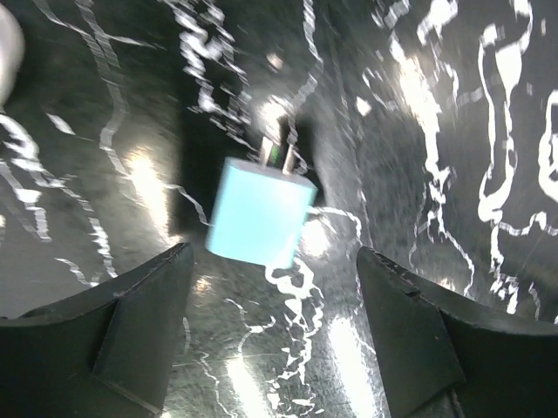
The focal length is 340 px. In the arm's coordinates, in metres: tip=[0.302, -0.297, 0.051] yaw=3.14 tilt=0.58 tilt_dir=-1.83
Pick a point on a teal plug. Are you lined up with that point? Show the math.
Teal plug: pixel (260, 212)
Where the gripper would land: (272, 245)
Gap right in the picture ≈ -0.006 m
Gap up in the picture ≈ 0.016 m
Picture right, in the arm's axes = (cos(yaw), sin(yaw)) = (cos(3.14), sin(3.14)) = (-1.000, 0.002)
Picture up, in the arm's axes = (-sin(yaw), cos(yaw)) = (-0.002, -1.000)
Move = gap right × picture right + gap up × picture up = -0.006 × (-1.000, 0.002) + 0.016 × (-0.002, -1.000) = (0.006, -0.016) m
Target = tip + move = (0.302, -0.297) + (0.006, -0.016) = (0.308, -0.313) m
Length of the move = √(0.006² + (-0.016)²) = 0.017 m
Lined up (within 0.02 m)? 0.017 < 0.02, so yes
